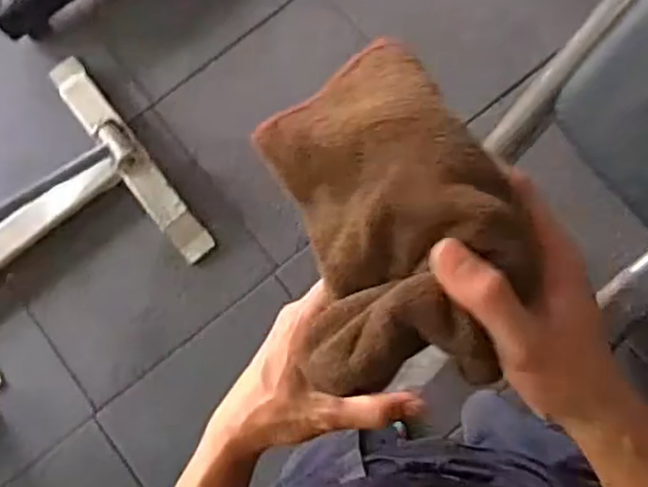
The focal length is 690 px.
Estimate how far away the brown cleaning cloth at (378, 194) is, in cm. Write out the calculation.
Edges: (398, 42), (470, 383)
Actual span ≈ 17.7 cm
Span in pixels = √((470 − 398)² + (383 − 42)²) = 349 px
Distance = focal length × actual span / span in pixels = 690 × 17.7 / 349 = 35.0 cm
